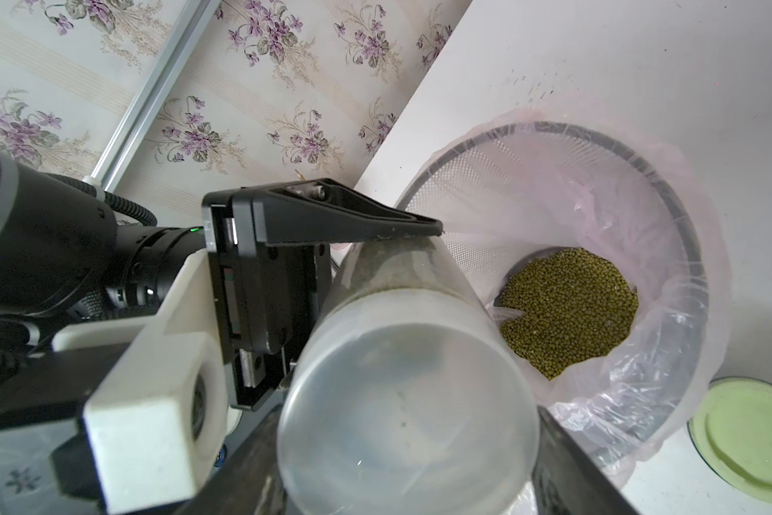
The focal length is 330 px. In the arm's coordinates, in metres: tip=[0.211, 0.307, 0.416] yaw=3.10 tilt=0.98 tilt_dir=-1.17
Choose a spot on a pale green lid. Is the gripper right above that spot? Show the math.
Pale green lid: pixel (762, 440)
Spot straight below the gripper: (409, 424)
Error right in the image: about 0.127 m
Error up in the image: about -0.028 m
Image right, in the arm's axes = (cos(yaw), sin(yaw)) = (cos(3.10), sin(3.10)) = (-0.999, 0.042)
Image up, in the arm's axes = (-sin(yaw), cos(yaw)) = (-0.042, -0.999)
Move = error right * image right + error up * image up = 0.127 * (-0.999, 0.042) + (-0.028) * (-0.042, -0.999) = (-0.126, 0.033) m
Goal = tip + move = (0.211, 0.307) + (-0.126, 0.033) = (0.085, 0.340) m
Distance to move = sqrt((-0.126)^2 + 0.033^2) = 0.130 m
Lined up (within 0.02 m)? 0.130 >= 0.02, so no
